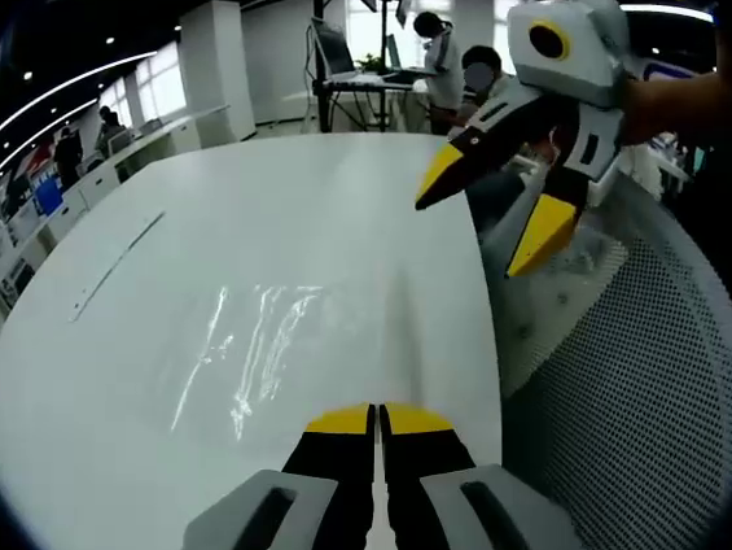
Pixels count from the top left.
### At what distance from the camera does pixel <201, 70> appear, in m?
Roughly 2.773m

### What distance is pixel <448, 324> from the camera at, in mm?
Roughly 238mm

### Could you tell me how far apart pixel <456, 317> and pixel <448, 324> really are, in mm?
Roughly 12mm

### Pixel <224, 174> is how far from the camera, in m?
Roughly 0.558m

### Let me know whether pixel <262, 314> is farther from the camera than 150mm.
Yep

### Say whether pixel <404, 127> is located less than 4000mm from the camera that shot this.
Yep

